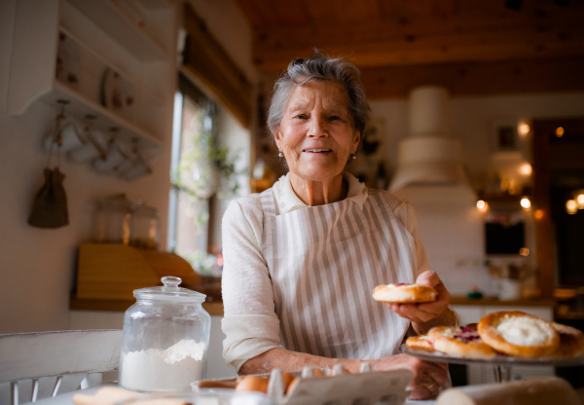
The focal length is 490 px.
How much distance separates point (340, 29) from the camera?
14.1 feet

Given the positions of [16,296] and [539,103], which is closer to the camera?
[16,296]

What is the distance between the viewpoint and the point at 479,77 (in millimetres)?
4863

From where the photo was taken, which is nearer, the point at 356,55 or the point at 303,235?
the point at 303,235

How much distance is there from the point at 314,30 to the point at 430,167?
157 centimetres

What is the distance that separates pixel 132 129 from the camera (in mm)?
2107

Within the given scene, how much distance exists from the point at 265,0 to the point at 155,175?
207 cm

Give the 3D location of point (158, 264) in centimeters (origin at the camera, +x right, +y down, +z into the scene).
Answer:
(-56, 26, 207)

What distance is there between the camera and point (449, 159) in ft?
14.1

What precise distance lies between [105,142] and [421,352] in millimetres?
1671

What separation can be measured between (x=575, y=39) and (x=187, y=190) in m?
3.35

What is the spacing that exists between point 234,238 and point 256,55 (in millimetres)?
3681

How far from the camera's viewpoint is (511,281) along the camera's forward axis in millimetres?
4031

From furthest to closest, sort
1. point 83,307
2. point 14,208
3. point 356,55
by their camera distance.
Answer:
1. point 356,55
2. point 83,307
3. point 14,208

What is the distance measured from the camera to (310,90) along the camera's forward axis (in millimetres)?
1221

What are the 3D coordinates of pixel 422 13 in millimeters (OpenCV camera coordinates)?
(1107, -1600, 4148)

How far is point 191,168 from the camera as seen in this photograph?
3.37m

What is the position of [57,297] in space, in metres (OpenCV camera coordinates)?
(-0.92, 0.37, 1.93)

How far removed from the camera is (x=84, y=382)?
39.4 inches

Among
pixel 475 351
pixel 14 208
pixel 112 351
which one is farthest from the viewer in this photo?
pixel 14 208

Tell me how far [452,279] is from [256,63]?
2.71m

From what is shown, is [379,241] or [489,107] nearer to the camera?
[379,241]

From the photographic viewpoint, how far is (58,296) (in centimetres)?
193
